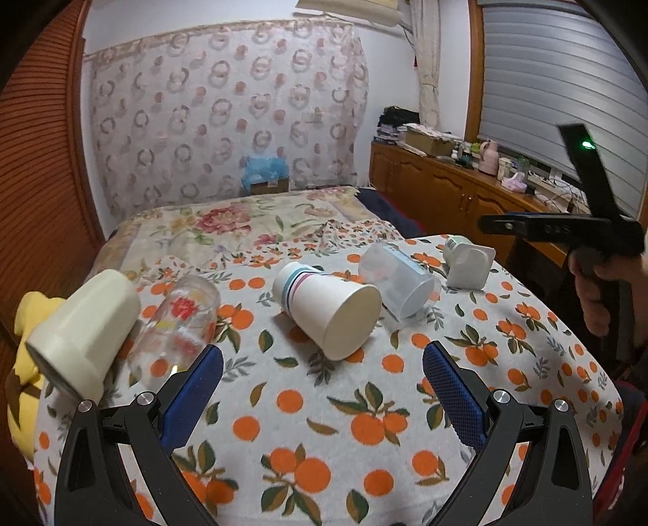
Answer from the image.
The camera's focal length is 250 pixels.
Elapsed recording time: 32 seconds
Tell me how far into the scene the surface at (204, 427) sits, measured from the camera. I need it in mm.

150 millimeters

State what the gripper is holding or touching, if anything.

Nothing

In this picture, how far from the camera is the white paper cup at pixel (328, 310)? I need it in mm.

181 millimeters

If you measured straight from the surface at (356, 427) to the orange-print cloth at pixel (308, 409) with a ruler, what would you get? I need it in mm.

40 millimeters

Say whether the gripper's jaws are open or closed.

Open

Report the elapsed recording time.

32 seconds

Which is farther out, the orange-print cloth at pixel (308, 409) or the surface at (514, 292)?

the surface at (514, 292)

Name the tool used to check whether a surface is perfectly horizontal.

A spirit level

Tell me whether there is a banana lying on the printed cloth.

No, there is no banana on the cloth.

